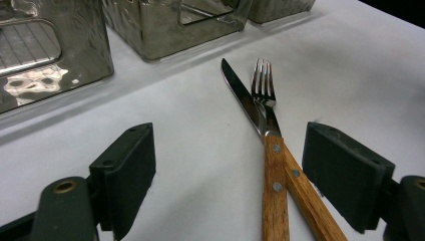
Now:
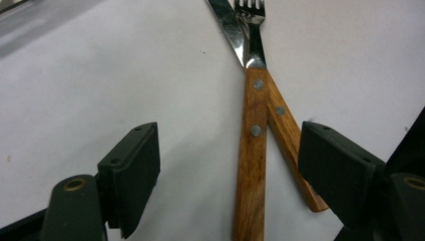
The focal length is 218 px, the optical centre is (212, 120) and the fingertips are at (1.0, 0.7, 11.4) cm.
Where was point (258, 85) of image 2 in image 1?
[276, 149]
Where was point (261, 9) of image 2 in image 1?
[272, 96]
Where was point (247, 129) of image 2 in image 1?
[269, 184]
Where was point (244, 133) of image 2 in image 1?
[266, 188]
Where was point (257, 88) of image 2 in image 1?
[275, 151]
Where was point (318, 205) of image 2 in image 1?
out of view
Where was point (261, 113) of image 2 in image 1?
[280, 173]
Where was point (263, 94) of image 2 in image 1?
[281, 157]
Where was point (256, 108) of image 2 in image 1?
[275, 168]
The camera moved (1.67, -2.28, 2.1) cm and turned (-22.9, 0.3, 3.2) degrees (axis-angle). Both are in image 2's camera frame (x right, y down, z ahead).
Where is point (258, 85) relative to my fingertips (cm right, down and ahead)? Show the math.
Same point in image 1: (276, 149)
Lens distortion: small
Corrected for the turn = (276, 149) rotated by (22.9, -0.3, -3.2) degrees = (276, 57)
Disparity in y = 57 - 85 = -28 px
Pixels from centre = 57 - 120 = -63 px
Depth = (focal length * move down - pixels from centre * move ahead) / disparity = (218 * (-2.28) - (-63) * 2.1) / (-28) = (-497.04 - (-132.3)) / (-28) = -364.74 / (-28) = 13.0 cm
Right of the camera = (x - centre x) * depth / focal length = (258 - 212) * 13.0 / 218 = 2.7 cm
Down from the camera = (y - centre y) * depth / focal length = (85 - 120) * 13.0 / 218 = -2.1 cm
Offset = (right, down, depth) - fingertips = (2.7, -2.1, 13.0) - (1.0, 0.7, 11.4) = (1.7, -2.8, 1.6) cm
Between the fingers? no
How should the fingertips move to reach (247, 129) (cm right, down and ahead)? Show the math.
Same point in image 1: (269, 184)
Lens distortion: small
Corrected for the turn = (269, 184) rotated by (22.9, -0.3, -3.2) degrees = (267, 92)
Disparity in y = 92 - 129 = -37 px
Pixels from centre = 92 - 120 = -28 px
Depth = (focal length * move down - pixels from centre * move ahead) / disparity = (218 * (-2.28) - (-28) * 2.1) / (-37) = (-497.04 - (-58.8)) / (-37) = -438.24 / (-37) = 11.8 cm
Right of the camera = (x - centre x) * depth / focal length = (247 - 212) * 11.8 / 218 = 1.9 cm
Down from the camera = (y - centre y) * depth / focal length = (129 - 120) * 11.8 / 218 = 0.5 cm
Offset = (right, down, depth) - fingertips = (1.9, 0.5, 11.8) - (1.0, 0.7, 11.4) = (0.9, -0.2, 0.4) cm
Between the fingers? maybe
